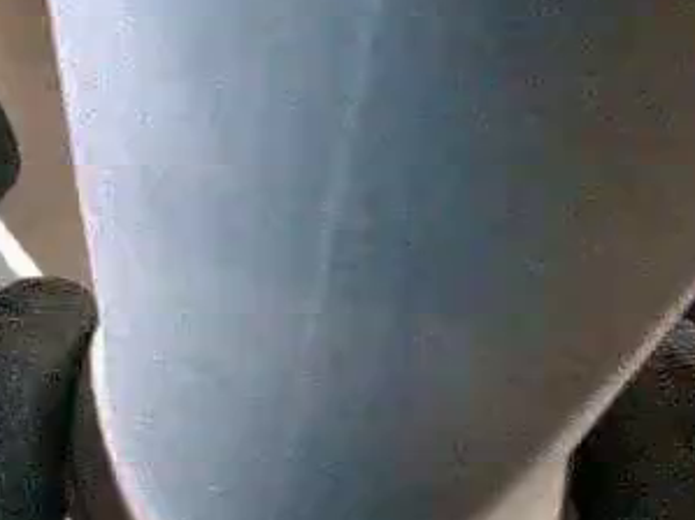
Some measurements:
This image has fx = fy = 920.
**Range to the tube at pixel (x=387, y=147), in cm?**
Around 4.8 cm

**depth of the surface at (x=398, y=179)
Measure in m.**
Around 0.049 m

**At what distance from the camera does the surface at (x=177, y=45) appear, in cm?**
Around 4.7 cm

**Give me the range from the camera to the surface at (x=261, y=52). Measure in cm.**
Around 4.6 cm

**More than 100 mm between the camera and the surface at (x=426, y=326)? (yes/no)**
No

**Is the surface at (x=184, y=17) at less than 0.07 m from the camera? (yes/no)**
Yes

